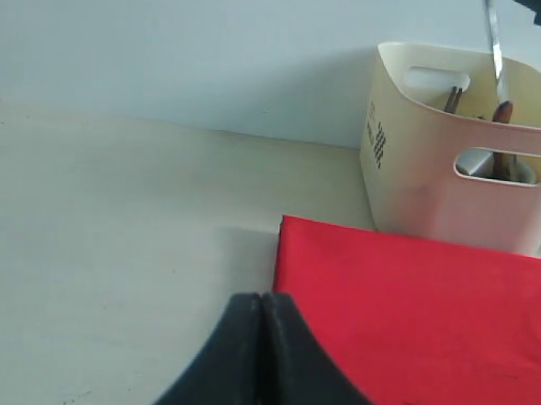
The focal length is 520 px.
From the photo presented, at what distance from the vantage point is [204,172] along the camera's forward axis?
586 mm

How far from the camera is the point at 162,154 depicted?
2.007 ft

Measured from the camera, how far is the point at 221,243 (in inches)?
18.65

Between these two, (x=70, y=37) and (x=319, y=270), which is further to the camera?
(x=70, y=37)

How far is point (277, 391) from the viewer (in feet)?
0.264

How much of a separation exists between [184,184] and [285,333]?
47.1cm

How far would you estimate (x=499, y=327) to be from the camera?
411mm

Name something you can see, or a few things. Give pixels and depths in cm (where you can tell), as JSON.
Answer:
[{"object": "brown wooden spoon", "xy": [503, 113]}, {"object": "knife", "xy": [489, 23], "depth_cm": 58.3}]

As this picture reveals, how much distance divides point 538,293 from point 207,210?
301 mm

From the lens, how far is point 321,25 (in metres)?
0.596

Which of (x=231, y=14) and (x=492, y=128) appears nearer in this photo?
(x=492, y=128)

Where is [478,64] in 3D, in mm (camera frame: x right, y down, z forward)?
(239, -159, 610)

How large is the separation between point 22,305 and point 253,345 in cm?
33.9

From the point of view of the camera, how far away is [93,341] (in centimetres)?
35.8

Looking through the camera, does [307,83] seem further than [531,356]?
Yes

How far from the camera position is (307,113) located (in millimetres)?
660

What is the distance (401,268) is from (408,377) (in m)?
0.115

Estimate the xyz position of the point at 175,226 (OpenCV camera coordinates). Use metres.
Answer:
(-0.089, 0.022, 0.488)
